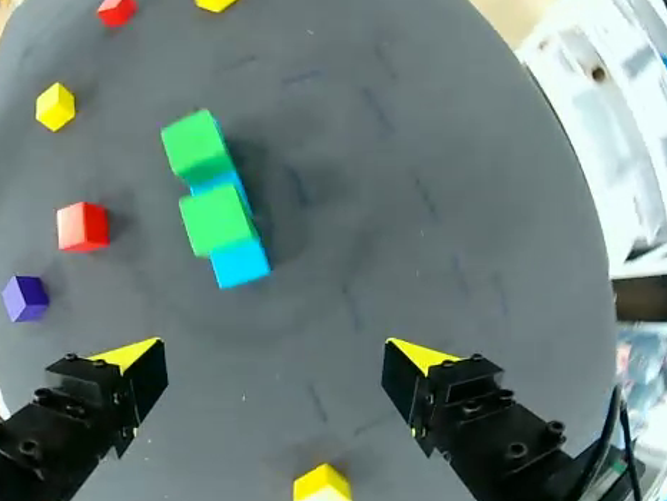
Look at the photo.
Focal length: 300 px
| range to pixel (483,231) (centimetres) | 21.5 |
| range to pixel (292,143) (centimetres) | 20.6 |
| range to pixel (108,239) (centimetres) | 18.2 |
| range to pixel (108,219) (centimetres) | 18.4 |
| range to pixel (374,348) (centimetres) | 19.8 |
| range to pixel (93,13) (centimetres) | 19.7 |
